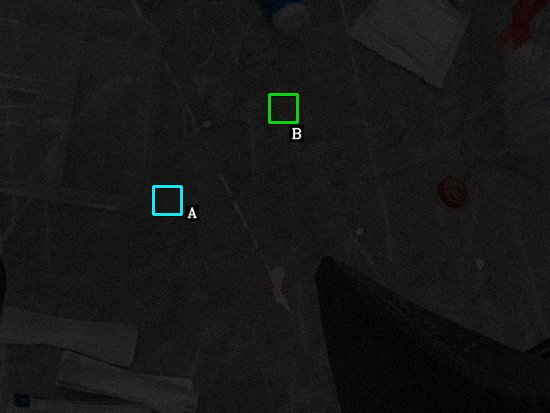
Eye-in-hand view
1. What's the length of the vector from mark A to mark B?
13.1 centimetres
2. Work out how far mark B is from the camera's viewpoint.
45.7 centimetres
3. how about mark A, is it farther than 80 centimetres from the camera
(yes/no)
no
